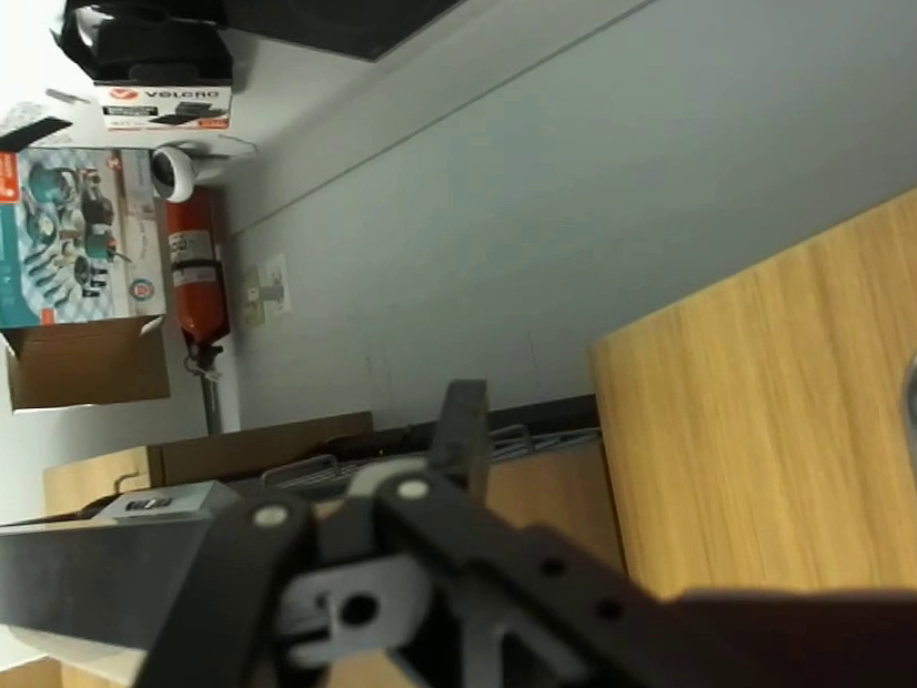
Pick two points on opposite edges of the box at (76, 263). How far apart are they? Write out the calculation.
Actual size ≈ 42.6 cm
Edges: (67, 149), (87, 403)
Apparent size = sqrt((87 - 67)^2 + (403 - 149)^2) = 255 px
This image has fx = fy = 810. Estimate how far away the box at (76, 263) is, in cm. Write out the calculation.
Distance = focal length * actual size / apparent size = 810 * 42.6 / 255 = 135.3 cm
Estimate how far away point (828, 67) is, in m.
0.828
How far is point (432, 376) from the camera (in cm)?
126.8
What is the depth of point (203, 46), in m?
1.015
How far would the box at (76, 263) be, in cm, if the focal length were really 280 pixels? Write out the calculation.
Distance = focal length * actual size / apparent size = 280 * 42.6 / 255 = 46.8 cm
